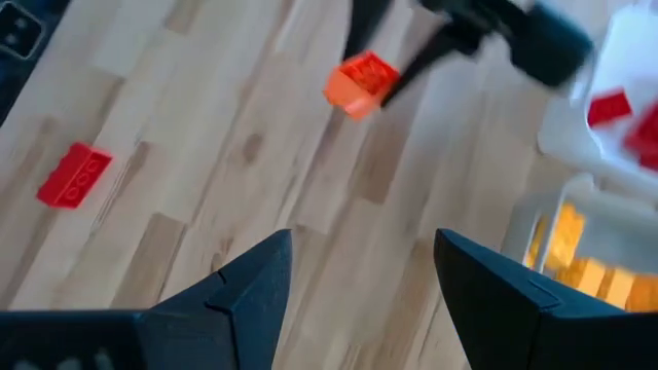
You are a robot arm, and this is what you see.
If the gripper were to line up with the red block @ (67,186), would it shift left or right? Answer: left
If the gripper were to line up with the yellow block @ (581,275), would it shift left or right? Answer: right
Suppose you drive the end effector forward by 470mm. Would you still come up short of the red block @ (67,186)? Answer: no
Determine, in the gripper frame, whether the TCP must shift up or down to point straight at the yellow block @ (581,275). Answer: down
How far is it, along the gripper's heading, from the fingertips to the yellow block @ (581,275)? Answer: 17.7cm
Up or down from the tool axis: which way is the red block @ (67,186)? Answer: down
